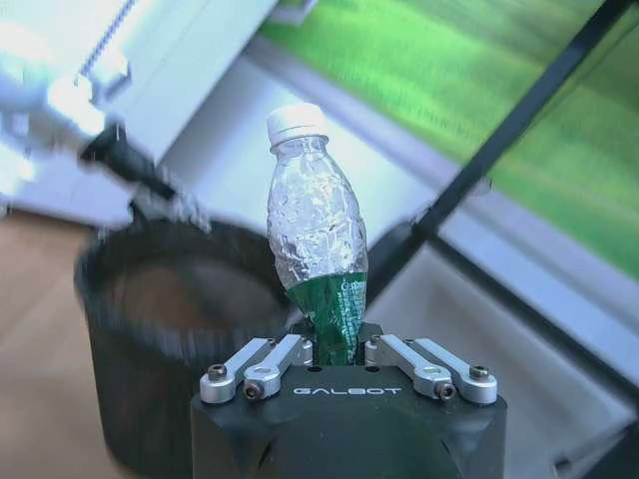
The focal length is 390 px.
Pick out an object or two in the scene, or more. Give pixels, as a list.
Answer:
- bottle [318, 239]
- bin [180, 328]

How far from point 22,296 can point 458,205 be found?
2.924 ft

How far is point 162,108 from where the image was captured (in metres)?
0.975

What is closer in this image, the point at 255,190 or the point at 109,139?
the point at 109,139

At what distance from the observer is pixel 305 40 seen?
1201mm

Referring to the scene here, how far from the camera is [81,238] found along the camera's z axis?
3.444 ft

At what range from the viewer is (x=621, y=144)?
83.6cm

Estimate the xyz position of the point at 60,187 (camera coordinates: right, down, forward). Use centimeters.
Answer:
(-60.7, -13.5, 92.3)

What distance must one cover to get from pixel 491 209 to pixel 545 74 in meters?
0.300

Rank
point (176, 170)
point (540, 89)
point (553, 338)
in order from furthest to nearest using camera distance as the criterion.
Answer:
point (176, 170) > point (540, 89) > point (553, 338)

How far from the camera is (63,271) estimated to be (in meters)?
0.885

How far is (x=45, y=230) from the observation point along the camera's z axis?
97.1cm

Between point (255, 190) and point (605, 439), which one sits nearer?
point (605, 439)

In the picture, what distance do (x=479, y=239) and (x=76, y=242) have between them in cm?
101.7

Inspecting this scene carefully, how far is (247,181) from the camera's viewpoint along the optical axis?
1.202m

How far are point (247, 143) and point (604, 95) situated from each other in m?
0.932

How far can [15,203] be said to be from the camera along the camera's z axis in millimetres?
894

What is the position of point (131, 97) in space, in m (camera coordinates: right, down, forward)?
(-0.426, -0.340, 0.898)
